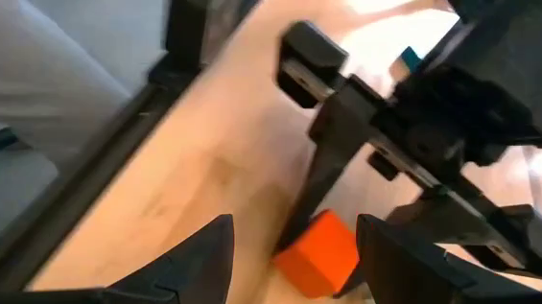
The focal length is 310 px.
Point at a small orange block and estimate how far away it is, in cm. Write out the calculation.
Position in the image: (316, 263)
Edges: (294, 286), (351, 231)
Size in the image = sqrt((351 - 294)^2 + (286 - 231)^2) = 79 px
Physical size ≈ 4.0 cm
Depth = focal length * physical size / size in the image = 310 * 4.0 / 79 = 15.7 cm
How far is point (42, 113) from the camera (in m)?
0.36
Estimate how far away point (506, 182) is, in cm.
28.5
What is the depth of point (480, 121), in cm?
13.4
